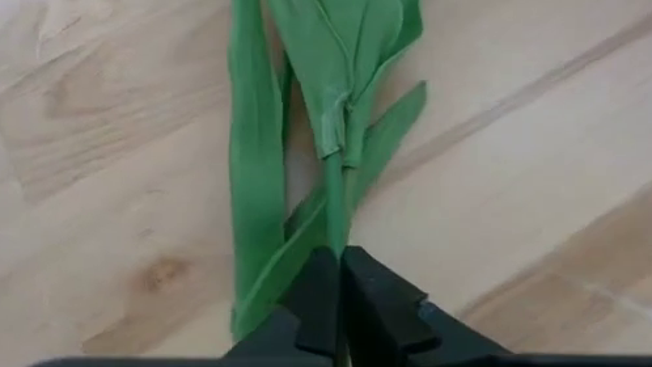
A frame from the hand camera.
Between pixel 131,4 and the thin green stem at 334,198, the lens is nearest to the thin green stem at 334,198.
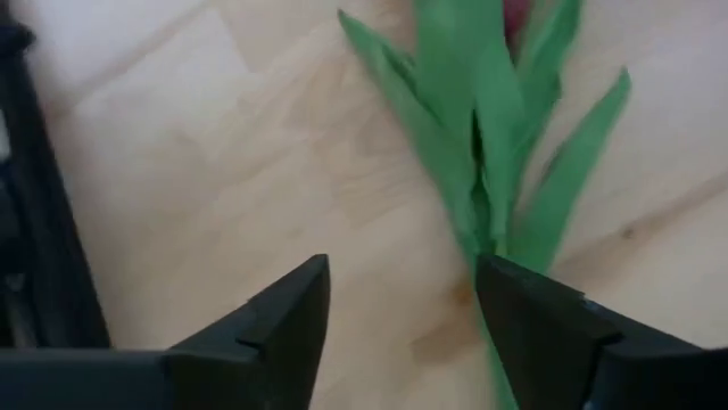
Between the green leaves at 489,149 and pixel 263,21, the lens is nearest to the green leaves at 489,149.
